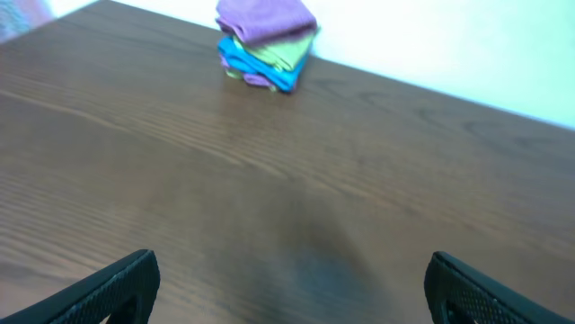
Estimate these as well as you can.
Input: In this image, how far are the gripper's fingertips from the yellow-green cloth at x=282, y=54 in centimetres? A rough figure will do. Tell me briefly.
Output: My estimate: 43 centimetres.
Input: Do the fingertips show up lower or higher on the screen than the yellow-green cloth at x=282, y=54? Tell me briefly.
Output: In the camera image, the fingertips appear lower than the yellow-green cloth at x=282, y=54.
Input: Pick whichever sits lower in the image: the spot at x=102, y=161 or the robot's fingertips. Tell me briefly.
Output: The robot's fingertips are lower in the image.
